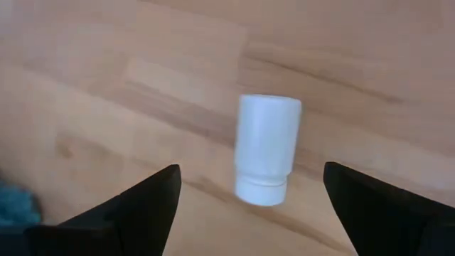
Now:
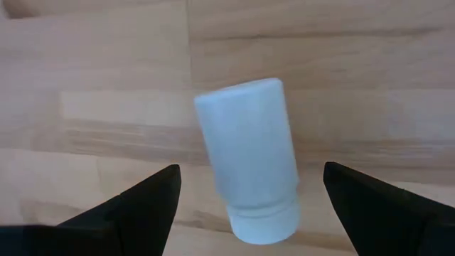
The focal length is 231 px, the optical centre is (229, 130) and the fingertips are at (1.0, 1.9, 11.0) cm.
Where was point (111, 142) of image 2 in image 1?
[156, 107]
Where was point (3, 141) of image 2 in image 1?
[66, 80]
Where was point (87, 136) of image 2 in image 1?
[138, 96]
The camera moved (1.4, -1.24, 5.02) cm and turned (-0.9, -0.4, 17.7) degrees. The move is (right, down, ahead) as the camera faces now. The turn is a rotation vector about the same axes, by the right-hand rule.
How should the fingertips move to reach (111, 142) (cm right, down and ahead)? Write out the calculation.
In image 1: (156, 107)
Lens distortion: small
Without the rotation = (156, 107) rotated by (0.9, 0.4, -17.7) degrees = (154, 126)
Parallax in x = 154 - 111 = 43 px
Pixels from centre = 154 - 229 = -75 px
Depth = (focal length · move right - pixels from centre · move ahead) / parallax = (231 · 1.4 - (-75) · 5.02) / 43 = (323.4 - (-376.5)) / 43 = 699.9 / 43 = 16.3 cm
Right of the camera = (x - centre x) · depth / focal length = (111 - 229) · 16.3 / 231 = -8.3 cm
Down from the camera = (y - centre y) · depth / focal length = (142 - 130) · 16.3 / 231 = 0.8 cm
Offset = (right, down, depth) - fingertips = (-8.3, 0.8, 16.3) - (1.0, 1.9, 11.0) = (-9.3, -1.1, 5.3) cm
Would closing now pinch that exact spot? no
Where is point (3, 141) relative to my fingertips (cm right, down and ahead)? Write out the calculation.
In image 1: (66, 80)
Lens distortion: small
Without the rotation = (66, 80) rotated by (0.9, 0.4, -17.7) degrees = (60, 128)
Parallax in x = 60 - 3 = 57 px
Pixels from centre = 60 - 229 = -169 px
Depth = (focal length · move right - pixels from centre · move ahead) / parallax = (231 · 1.4 - (-169) · 5.02) / 57 = (323.4 - (-848.38)) / 57 = 1171.78 / 57 = 20.6 cm
Right of the camera ≈ -20.4 cm
Down from the camera ≈ 1.0 cm
Offset = (right, down, depth) - fingertips = (-20.4, 1.0, 20.6) - (1.0, 1.9, 11.0) = (-21.4, -0.9, 9.6) cm
Would closing now pinch that exact spot? no
